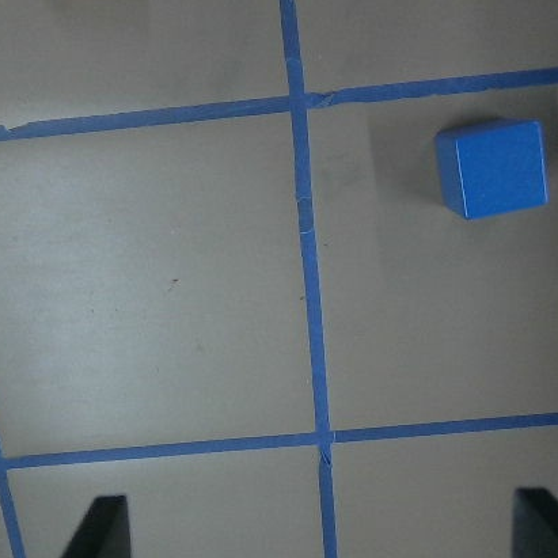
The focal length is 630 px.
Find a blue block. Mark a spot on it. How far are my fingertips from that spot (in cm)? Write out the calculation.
Where the fingertips would meet: at (316, 505), depth ≈ 16.0 cm
Blue block: at (492, 162), depth ≈ 36.2 cm
Ahead = object depth - fingertip depth = 36.2 - 16.0 = 20.2 cm
Right of the fingertips ≈ 11.5 cm
Down from the fingertips ≈ -12.4 cm
Total distance = √(ahead² + right² + down²) = √(20.2² + 11.5² + (-12.4)²) = 26.3 cm
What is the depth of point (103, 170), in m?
0.419
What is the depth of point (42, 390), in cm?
46.1
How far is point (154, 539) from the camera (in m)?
0.492
